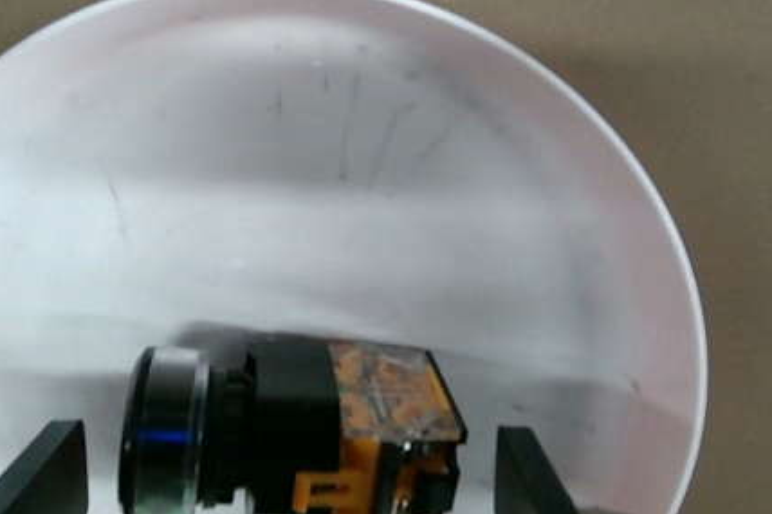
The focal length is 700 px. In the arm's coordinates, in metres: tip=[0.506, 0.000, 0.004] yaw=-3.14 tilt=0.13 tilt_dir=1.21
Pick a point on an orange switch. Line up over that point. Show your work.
Orange switch: pixel (336, 491)
Spot straight below the gripper: (298, 443)
Gap right in the image: about 0.010 m
Gap up in the image: about 0.006 m (as if seen from straight overhead; perspective puts the point's pixel below the landing spot)
Image right, in the arm's axes = (cos(yaw), sin(yaw)) = (cos(-3.14), sin(-3.14)) = (-1.000, -0.002)
Image up, in the arm's axes = (-sin(yaw), cos(yaw)) = (0.002, -1.000)
Move = gap right * image right + gap up * image up = 0.010 * (-1.000, -0.002) + 0.006 * (0.002, -1.000) = (-0.010, -0.006) m
Goal = tip + move = (0.506, 0.000) + (-0.010, -0.006) = (0.496, -0.006) m
Length of the move = sqrt((-0.010)^2 + (-0.006)^2) = 0.012 m
Lined up before moving (within 0.02 m)? 0.012 < 0.02, so yes
